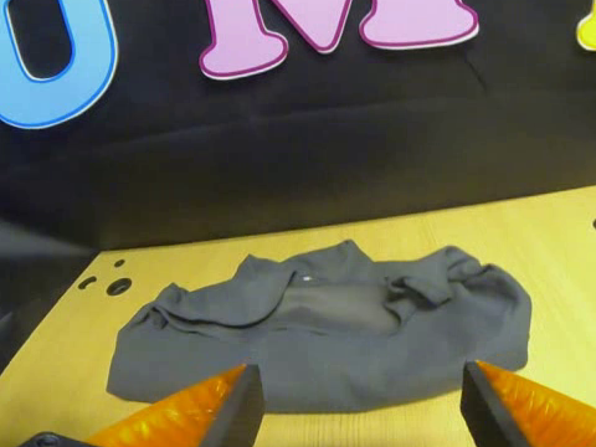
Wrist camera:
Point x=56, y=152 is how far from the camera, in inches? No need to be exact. 24
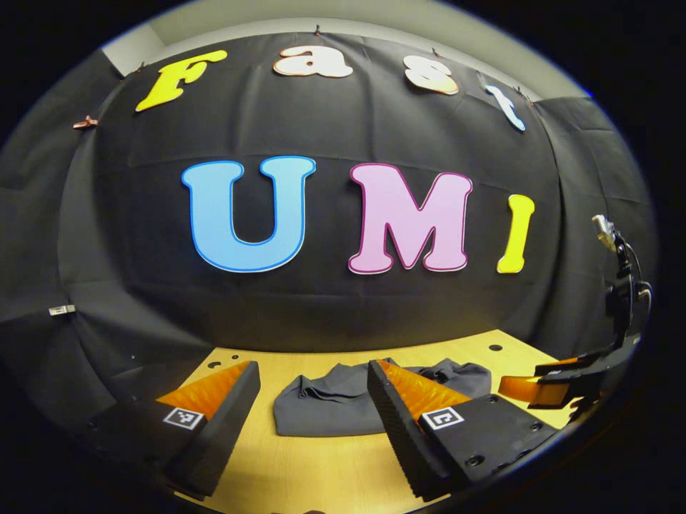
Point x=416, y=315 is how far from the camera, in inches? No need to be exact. 26
